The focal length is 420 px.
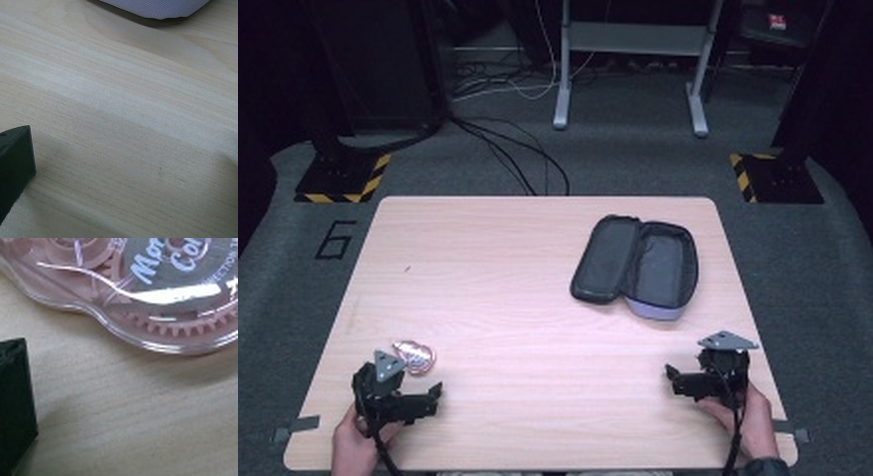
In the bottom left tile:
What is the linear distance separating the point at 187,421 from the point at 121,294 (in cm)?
3.4

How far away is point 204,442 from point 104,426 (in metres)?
0.024

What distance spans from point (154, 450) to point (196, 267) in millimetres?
44

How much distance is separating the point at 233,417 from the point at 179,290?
32 millimetres

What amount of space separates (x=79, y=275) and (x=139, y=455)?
1.81 inches

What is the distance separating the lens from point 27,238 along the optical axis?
4.45 inches

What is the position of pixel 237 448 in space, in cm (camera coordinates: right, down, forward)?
(2.7, 2.1, 9.2)

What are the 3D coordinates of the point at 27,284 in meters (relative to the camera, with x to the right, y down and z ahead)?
(-0.023, -0.019, 0.114)

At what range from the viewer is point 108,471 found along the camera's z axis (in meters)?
0.096

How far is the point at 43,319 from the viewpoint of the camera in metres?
0.116

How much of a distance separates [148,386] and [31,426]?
0.028 meters

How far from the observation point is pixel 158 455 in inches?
3.76

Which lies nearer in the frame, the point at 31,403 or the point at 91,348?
the point at 31,403

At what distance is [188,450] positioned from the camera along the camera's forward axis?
95 mm

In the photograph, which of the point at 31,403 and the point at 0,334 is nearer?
the point at 31,403

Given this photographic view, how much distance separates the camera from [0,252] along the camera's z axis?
0.117 meters

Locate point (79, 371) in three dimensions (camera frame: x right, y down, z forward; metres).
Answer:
(-0.009, 0.004, 0.108)

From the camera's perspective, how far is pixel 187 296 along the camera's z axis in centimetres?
9.7

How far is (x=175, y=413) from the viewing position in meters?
0.099

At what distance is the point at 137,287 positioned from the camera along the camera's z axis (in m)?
0.100
